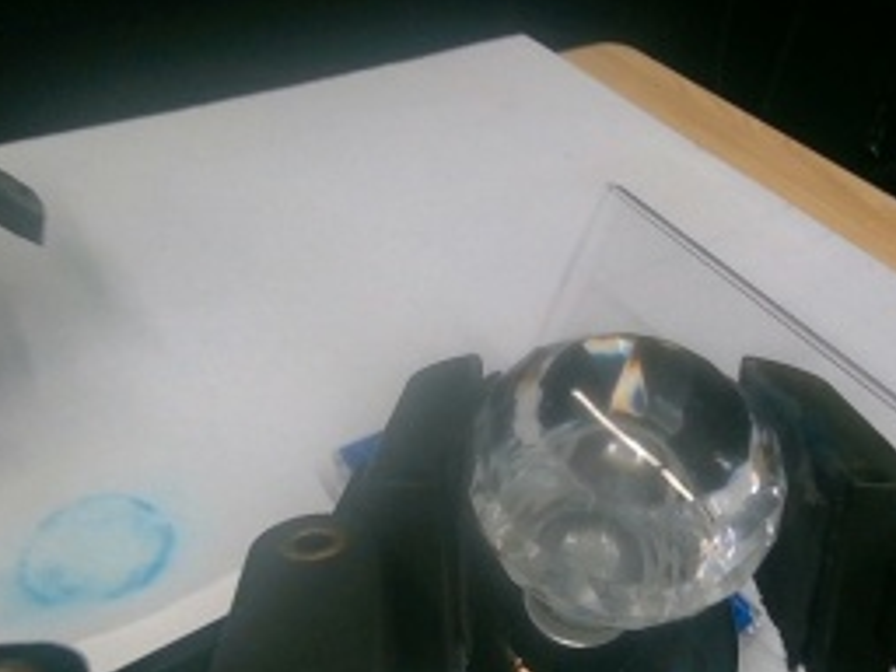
What width must the gripper clear to close on the stain at <99, 547>? Answer: 49 mm
